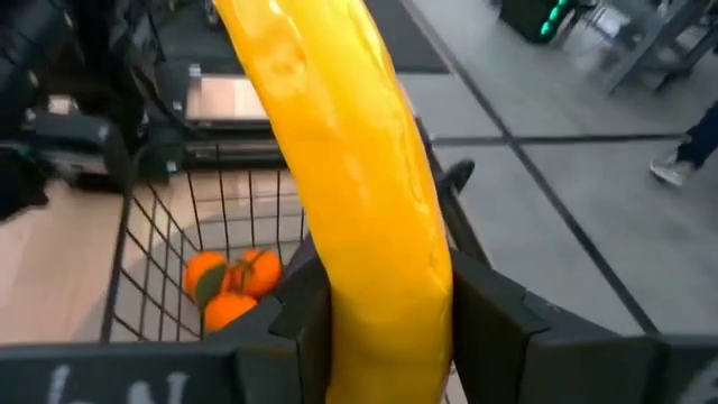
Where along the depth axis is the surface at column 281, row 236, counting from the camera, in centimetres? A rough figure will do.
39cm.
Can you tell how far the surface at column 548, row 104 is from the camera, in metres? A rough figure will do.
2.31m.
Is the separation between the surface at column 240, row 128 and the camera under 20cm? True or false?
False.
